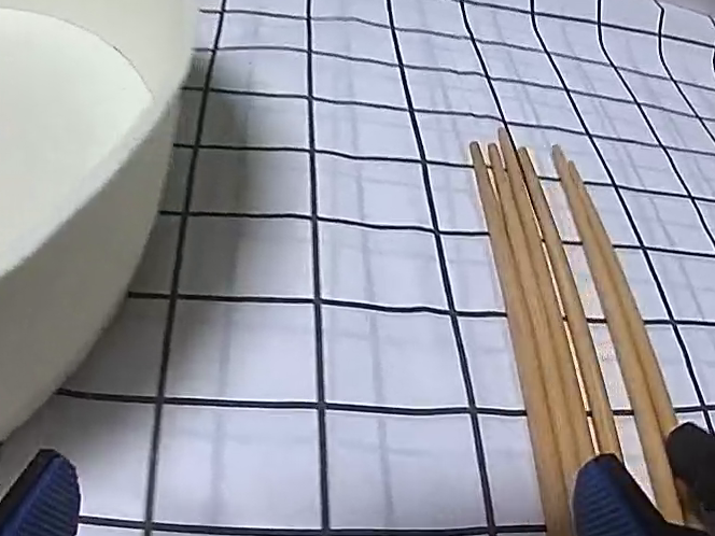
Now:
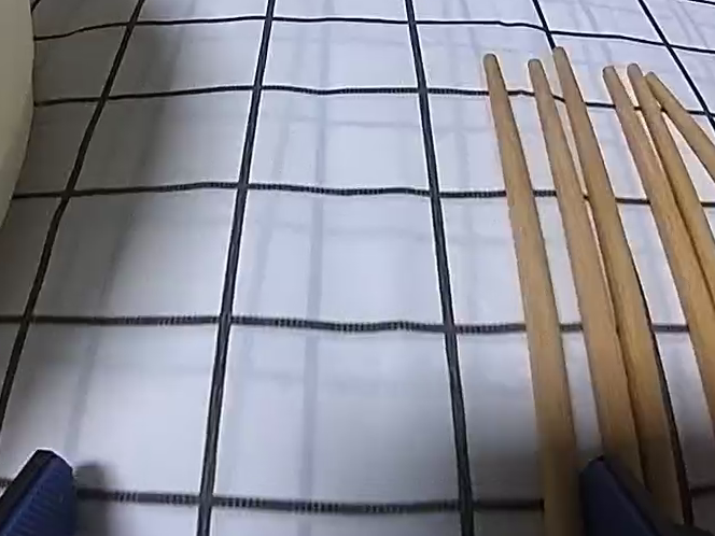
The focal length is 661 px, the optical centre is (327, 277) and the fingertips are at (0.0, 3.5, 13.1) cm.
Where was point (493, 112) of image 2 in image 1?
[477, 181]
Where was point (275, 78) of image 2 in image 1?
[321, 144]
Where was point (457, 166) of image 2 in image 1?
[449, 215]
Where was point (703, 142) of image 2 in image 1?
[610, 206]
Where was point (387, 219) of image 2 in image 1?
[409, 246]
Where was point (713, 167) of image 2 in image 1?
[616, 223]
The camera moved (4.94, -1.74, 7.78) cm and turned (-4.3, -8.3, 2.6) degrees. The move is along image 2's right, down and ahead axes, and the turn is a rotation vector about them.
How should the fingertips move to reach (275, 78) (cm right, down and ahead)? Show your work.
Match in image 1: (321, 144)
Lens distortion: small
Corrected for the turn = (321, 144) rotated by (4.3, 8.3, -2.6) degrees = (411, 88)
Parallax in x = 411 - 275 = 136 px
Pixels from centre = 411 - 327 = 84 px
Depth = (focal length * move right - pixels from centre * move ahead) / parallax = (661 * 4.94 - 84 * 7.78) / 136 = (3265.34 - 653.52) / 136 = 2611.82 / 136 = 19.2 cm
Right of the camera: about -1.6 cm
Down from the camera: about -6.0 cm
From the fingertips = (right, down, depth) - fingertips = (-1.6, -6.0, 19.2) - (0.0, 3.5, 13.1) = (-1.6, -9.5, 6.1) cm
If I closed now, would that point be between the fingertips? no
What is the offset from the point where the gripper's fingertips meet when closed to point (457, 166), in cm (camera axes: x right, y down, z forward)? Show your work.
Match in image 1: (449, 215)
Lens distortion: small
Corrected for the turn = (449, 215) rotated by (4.3, 8.3, -2.6) degrees = (549, 153)
Parallax in x = 549 - 457 = 92 px
Pixels from centre = 549 - 327 = 222 px
Depth = (focal length * move right - pixels from centre * move ahead) / parallax = (661 * 4.94 - 222 * 7.78) / 92 = (3265.34 - 1727.16) / 92 = 1538.18 / 92 = 16.7 cm
Right of the camera: about 3.4 cm
Down from the camera: about -2.9 cm
From the fingertips = (right, down, depth) - fingertips = (3.4, -2.9, 16.7) - (0.0, 3.5, 13.1) = (3.4, -6.4, 3.6) cm
If I closed now, would that point be between the fingertips? no
